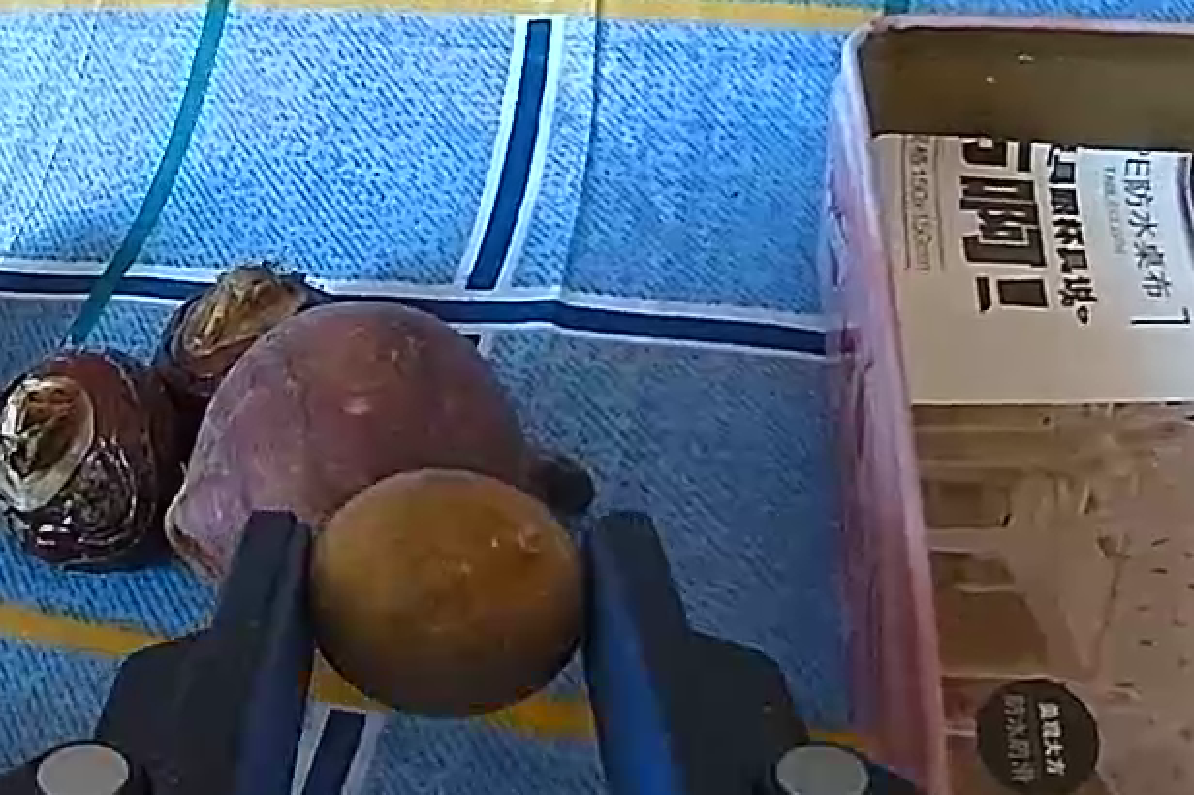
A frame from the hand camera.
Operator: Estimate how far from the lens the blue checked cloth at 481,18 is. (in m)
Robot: The depth is 0.265 metres.
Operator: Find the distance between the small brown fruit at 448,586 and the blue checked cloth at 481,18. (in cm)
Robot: Approximately 17.8 centimetres.
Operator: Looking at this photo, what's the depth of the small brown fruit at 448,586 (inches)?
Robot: 4.2 inches or so.
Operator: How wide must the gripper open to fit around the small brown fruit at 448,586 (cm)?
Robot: Looks like 2.6 centimetres.
